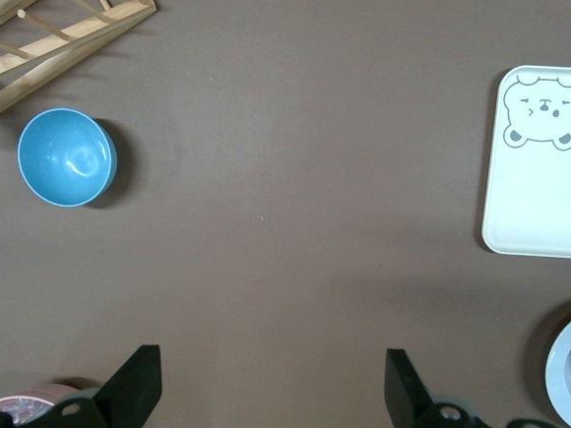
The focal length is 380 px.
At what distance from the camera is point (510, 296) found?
1.833 ft

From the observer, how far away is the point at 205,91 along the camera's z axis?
0.57 meters

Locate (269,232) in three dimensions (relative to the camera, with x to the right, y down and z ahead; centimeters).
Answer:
(-2.4, 2.8, 57.8)

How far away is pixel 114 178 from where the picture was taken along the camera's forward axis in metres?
0.59

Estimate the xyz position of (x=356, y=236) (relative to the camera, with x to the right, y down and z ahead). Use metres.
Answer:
(0.107, 0.034, 0.568)

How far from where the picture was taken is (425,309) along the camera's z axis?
0.57 metres

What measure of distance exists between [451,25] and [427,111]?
4.83 inches

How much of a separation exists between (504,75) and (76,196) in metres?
0.64

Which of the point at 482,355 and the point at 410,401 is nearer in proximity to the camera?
the point at 410,401

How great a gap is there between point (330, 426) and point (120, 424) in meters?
0.56

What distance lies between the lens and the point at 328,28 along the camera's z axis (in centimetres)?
54.6

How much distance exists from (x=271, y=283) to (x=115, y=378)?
18.29 inches

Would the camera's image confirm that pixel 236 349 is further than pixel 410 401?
Yes

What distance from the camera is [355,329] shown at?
58.0 cm

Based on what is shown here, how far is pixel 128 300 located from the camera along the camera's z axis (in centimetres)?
60.3

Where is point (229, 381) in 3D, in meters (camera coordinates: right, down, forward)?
(-0.089, 0.267, 0.602)

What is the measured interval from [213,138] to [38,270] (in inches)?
13.76

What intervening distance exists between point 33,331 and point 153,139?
1.209 feet

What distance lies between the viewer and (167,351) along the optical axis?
605 mm

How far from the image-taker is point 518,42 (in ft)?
1.73

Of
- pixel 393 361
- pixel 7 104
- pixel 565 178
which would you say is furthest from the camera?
pixel 7 104

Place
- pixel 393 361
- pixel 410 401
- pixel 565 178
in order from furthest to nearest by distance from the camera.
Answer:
pixel 565 178, pixel 393 361, pixel 410 401

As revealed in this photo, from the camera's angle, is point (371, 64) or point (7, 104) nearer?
point (371, 64)
